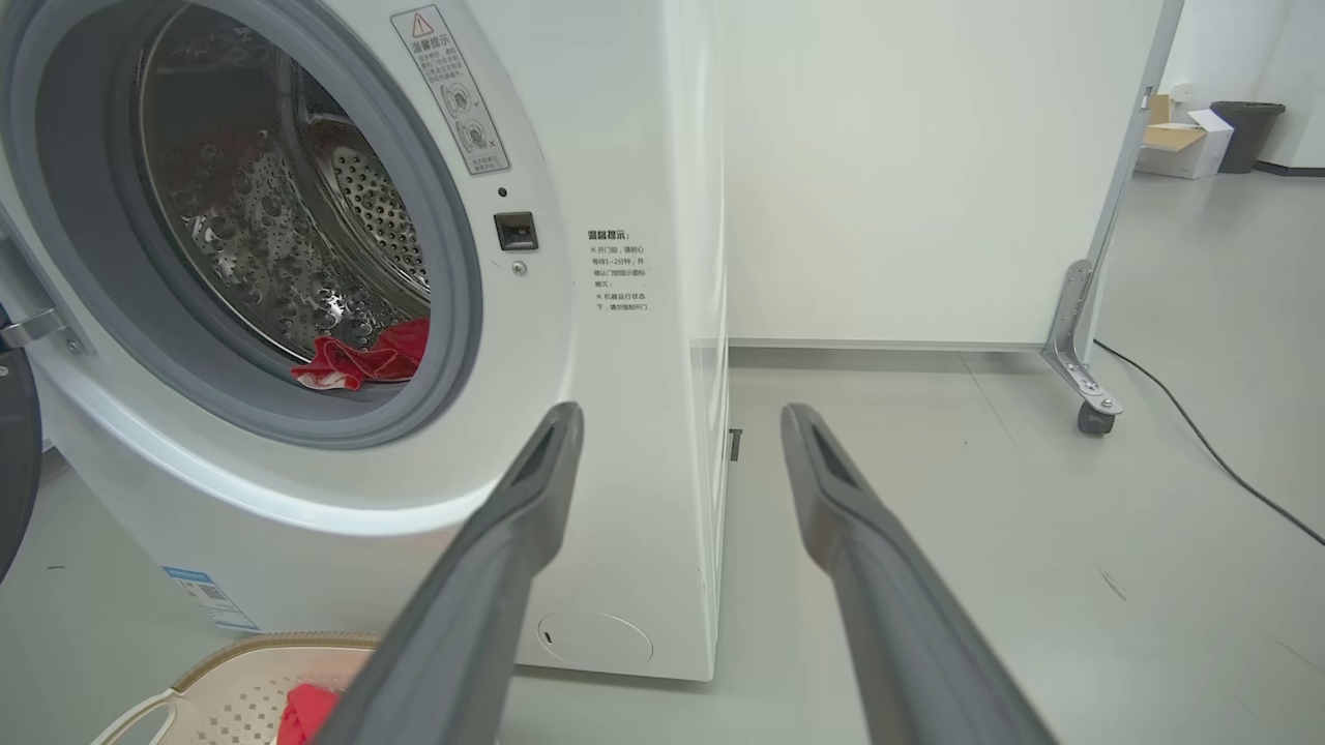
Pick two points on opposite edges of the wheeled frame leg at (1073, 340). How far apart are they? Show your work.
Physical size ≈ 23.8 cm
Opposite edges: (1063, 286), (1092, 433)
Size in the image = √((1092 − 1063)² + (433 − 286)²) = 150 px
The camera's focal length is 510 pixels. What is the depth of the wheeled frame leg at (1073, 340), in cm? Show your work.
Distance from the camera = focal length × physical size / size in the image = 510 × 23.8 / 150 = 80.9 cm
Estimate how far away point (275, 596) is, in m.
0.487
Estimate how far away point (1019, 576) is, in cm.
57.2
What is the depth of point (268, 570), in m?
0.464
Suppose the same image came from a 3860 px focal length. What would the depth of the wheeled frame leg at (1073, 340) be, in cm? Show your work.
Distance from the camera = focal length × physical size / size in the image = 3860 × 23.8 / 150 = 612.5 cm
